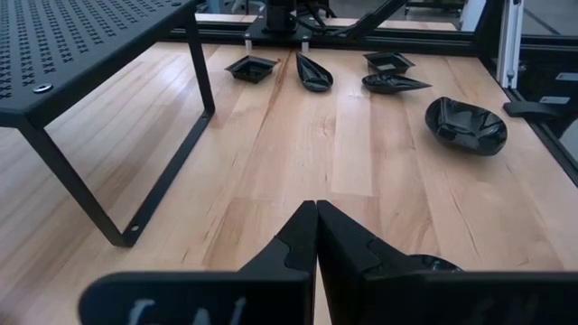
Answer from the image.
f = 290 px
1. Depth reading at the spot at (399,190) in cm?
28.9cm.
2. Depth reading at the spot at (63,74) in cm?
17.7cm.
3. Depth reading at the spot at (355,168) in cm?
31.4cm.
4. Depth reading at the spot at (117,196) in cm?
28.7cm.
